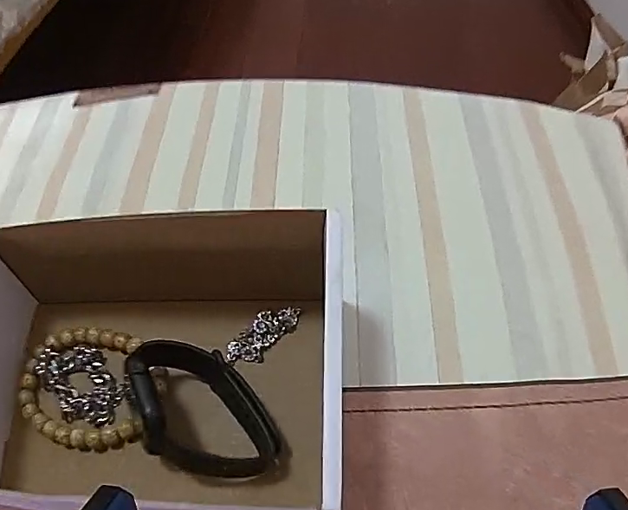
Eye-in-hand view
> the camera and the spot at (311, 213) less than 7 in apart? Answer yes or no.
no
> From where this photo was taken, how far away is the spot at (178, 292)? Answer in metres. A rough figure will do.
The spot at (178, 292) sits about 0.27 m away.
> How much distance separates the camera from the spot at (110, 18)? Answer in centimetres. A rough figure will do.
135 cm, roughly.
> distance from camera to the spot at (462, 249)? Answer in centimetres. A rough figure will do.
Estimated at 29 cm.
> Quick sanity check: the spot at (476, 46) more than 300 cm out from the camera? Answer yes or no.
no
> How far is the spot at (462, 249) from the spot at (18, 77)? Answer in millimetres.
Estimated: 1372 mm.
